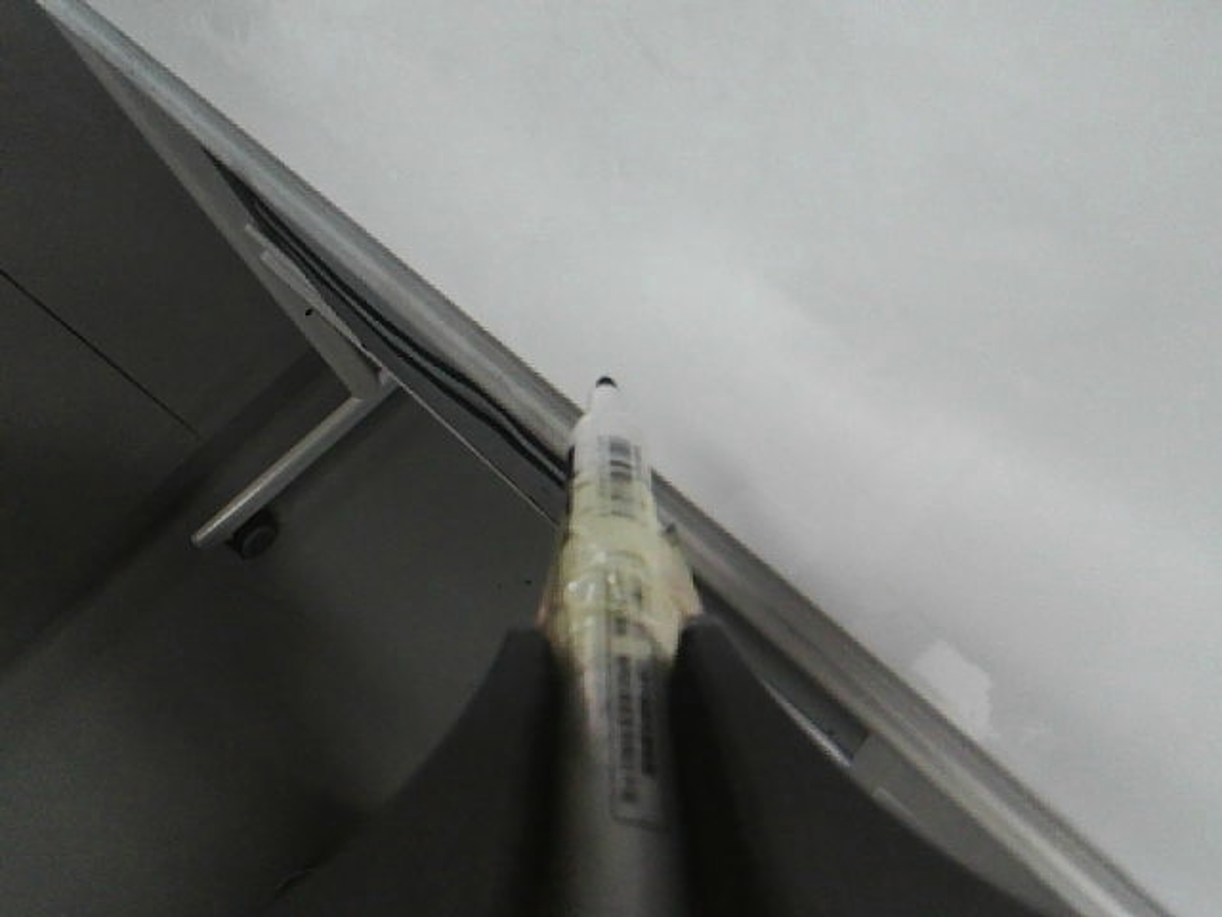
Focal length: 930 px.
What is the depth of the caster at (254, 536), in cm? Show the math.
Physical span ~ 6.3 cm
Edges: (238, 553), (274, 517)
Span in pixels = sqrt((274 - 238)**2 + (553 - 517)**2) = 51 px
Depth = focal length * physical span / span in pixels = 930 * 6.3 / 51 = 114.9 cm
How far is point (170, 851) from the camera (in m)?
1.085
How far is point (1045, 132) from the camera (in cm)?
19.2
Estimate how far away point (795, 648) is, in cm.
27.6
